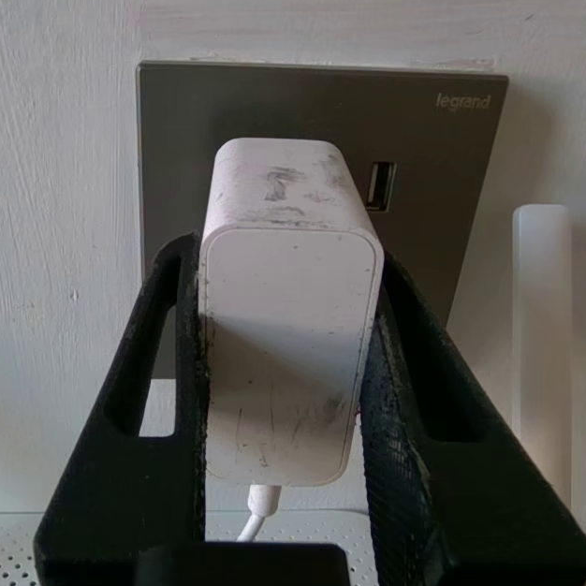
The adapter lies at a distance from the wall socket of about 7.4 centimetres.
